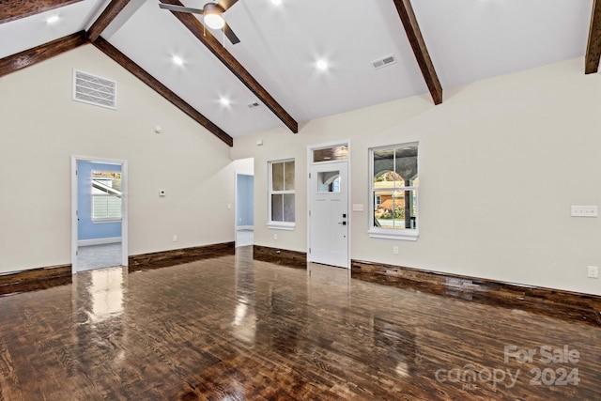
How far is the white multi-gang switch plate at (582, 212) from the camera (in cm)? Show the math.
Opposite edges: (570, 211), (597, 211)
True size: about 32.2 cm
Apparent size = 597 - 570 = 27 px
Focal length: about 300 px
Distance from the camera = focal length * true size / apparent size = 300 * 32.2 / 27 = 357.8 cm
